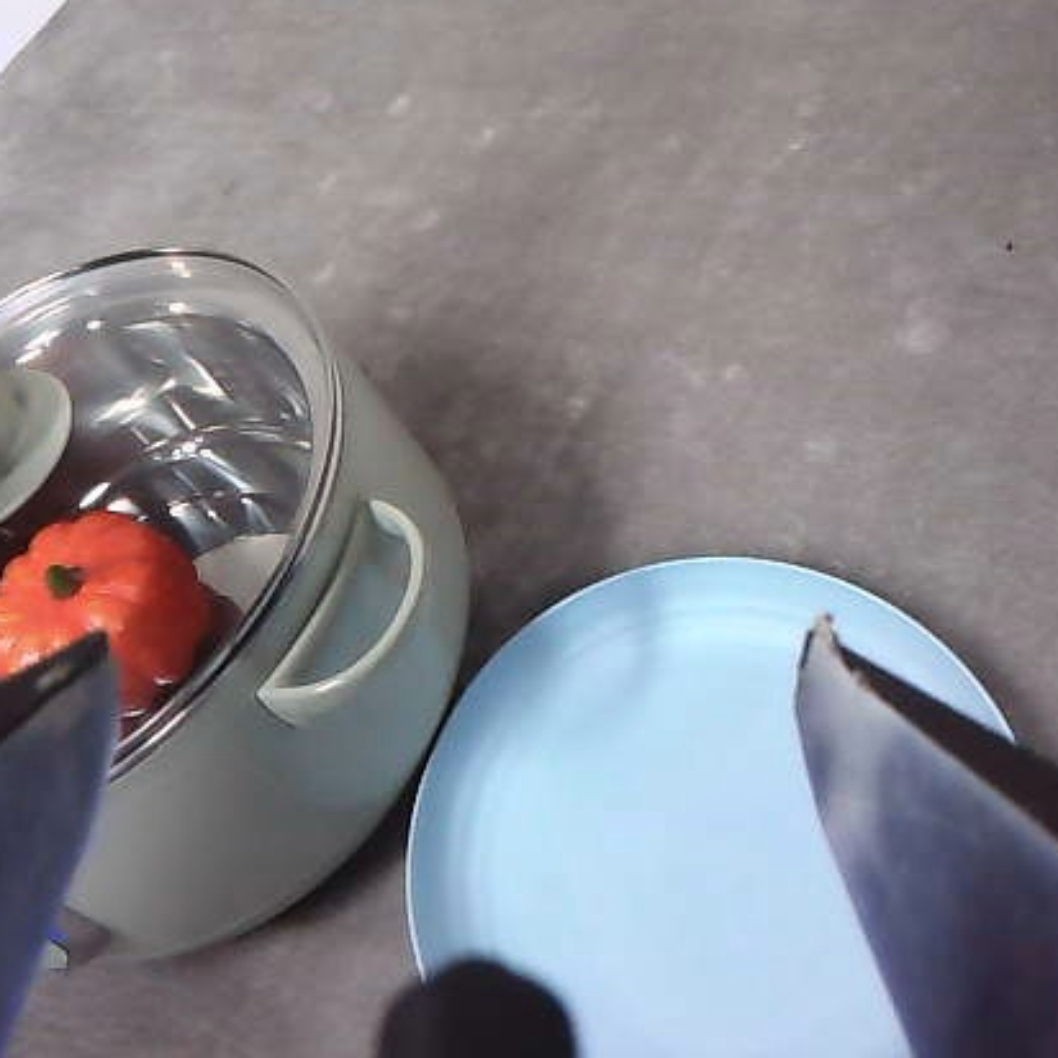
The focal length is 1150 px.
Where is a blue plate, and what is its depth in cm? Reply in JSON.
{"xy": [620, 841], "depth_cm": 39.6}
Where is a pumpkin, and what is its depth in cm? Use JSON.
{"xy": [93, 571], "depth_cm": 41.7}
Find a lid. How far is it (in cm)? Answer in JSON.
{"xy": [191, 376], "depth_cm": 47.8}
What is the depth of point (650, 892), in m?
0.38
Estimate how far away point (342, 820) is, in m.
0.39
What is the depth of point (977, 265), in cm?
48.0
